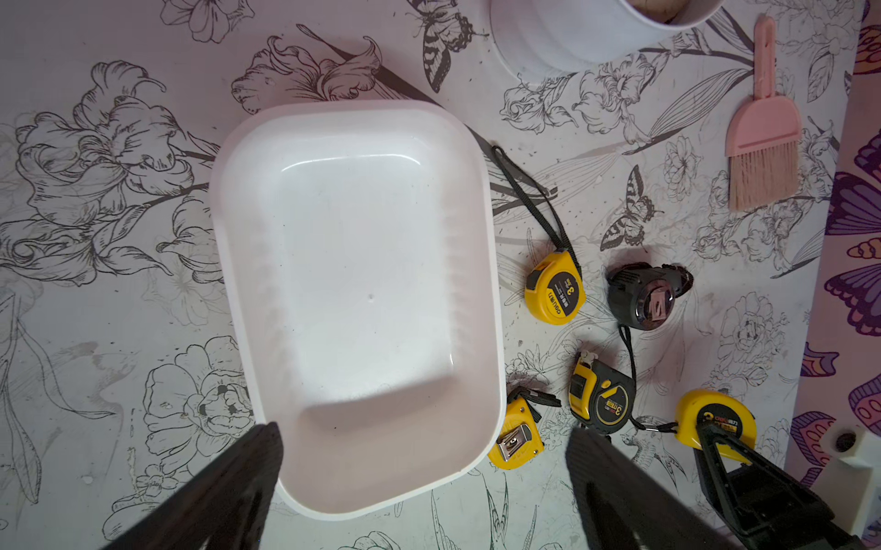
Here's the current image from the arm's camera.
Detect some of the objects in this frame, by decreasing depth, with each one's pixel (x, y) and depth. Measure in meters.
1. pink brush: [763, 136]; 0.357 m
2. black tape measure: [642, 296]; 0.298 m
3. yellow tape measure: [519, 441]; 0.290 m
4. yellow tape measure: [554, 293]; 0.277 m
5. white plastic tray: [354, 239]; 0.245 m
6. white pot: [538, 40]; 0.211 m

